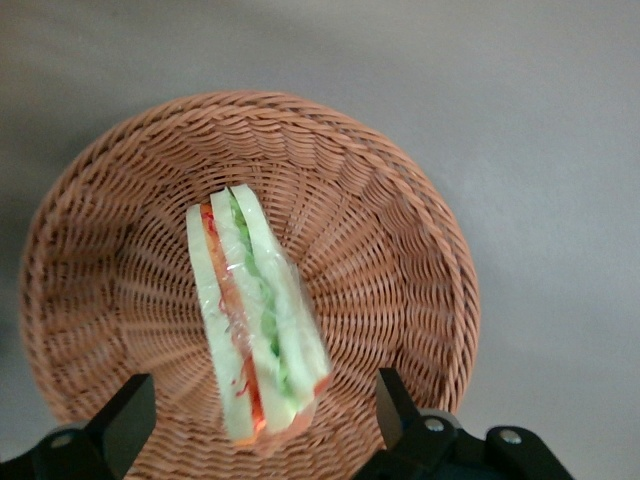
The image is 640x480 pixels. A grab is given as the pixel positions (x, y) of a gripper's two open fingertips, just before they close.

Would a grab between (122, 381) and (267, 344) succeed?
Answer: No

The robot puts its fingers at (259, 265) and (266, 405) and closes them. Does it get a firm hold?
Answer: No

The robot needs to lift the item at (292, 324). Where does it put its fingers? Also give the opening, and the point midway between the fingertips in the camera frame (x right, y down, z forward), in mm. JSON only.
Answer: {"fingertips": [[192, 352], [335, 322]], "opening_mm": 78, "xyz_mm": [-32, 49, 205]}

